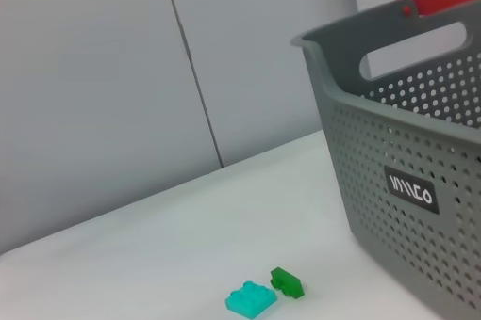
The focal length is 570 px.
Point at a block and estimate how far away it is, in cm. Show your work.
Pixel: (251, 299)
Endpoints: (234, 312), (266, 287)
Span in the image = sqrt((266 - 234)^2 + (312 - 287)^2) = 41 px
Actual span: about 3.5 cm
Depth = focal length * actual span / span in the image = 570 * 3.5 / 41 = 48.7 cm
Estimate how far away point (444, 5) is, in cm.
54.0
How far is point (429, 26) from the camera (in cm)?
54.1
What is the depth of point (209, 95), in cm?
85.3
